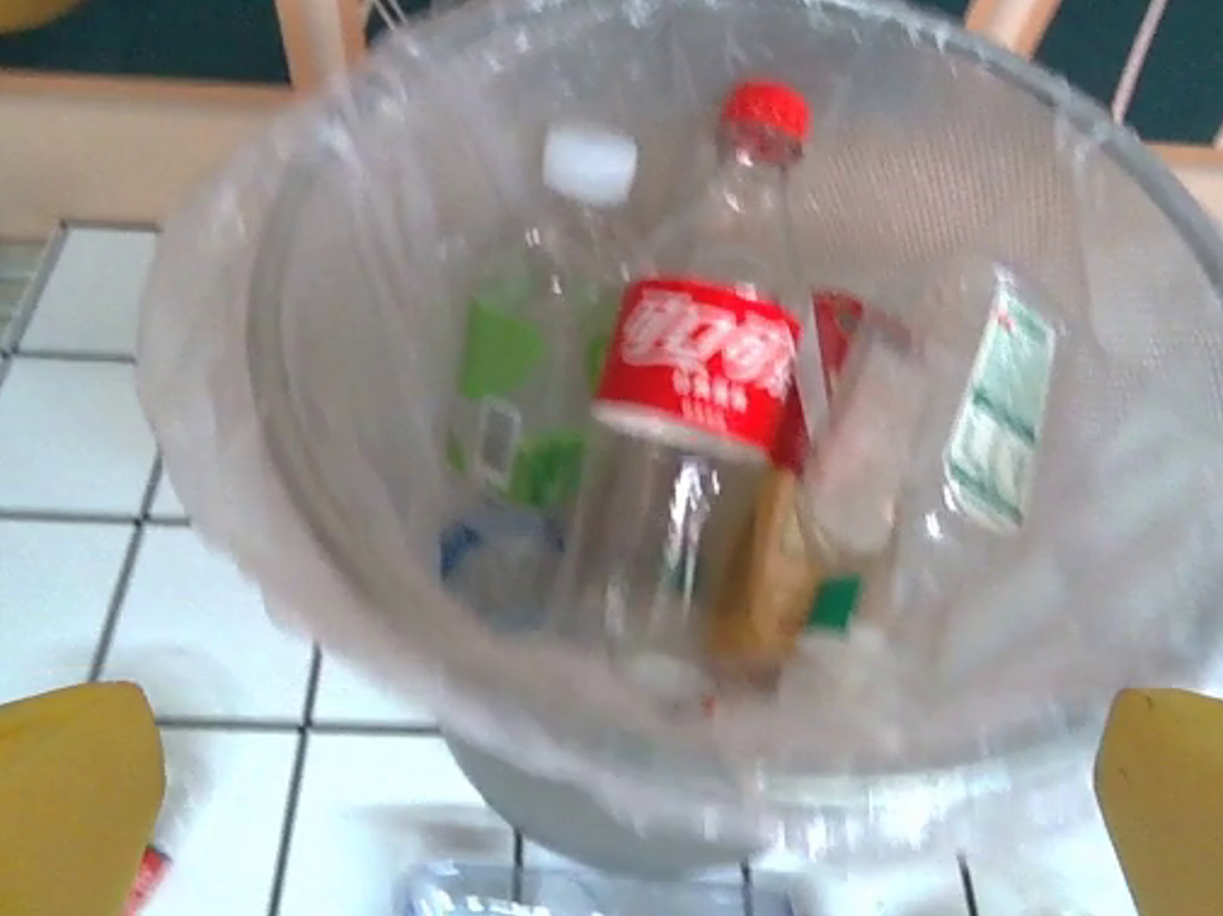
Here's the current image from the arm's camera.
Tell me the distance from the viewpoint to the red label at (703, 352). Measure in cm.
29.5cm
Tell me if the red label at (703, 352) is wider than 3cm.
yes
